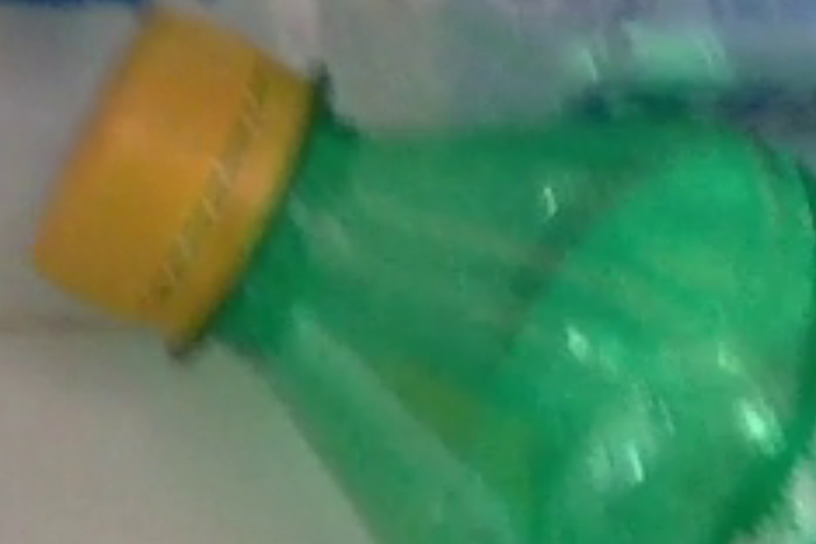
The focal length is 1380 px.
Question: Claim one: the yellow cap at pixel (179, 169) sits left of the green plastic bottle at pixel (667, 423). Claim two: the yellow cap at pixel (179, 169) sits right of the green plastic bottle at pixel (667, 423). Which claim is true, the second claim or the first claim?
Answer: the first claim

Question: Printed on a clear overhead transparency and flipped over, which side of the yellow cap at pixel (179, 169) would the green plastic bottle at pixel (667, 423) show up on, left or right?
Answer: left

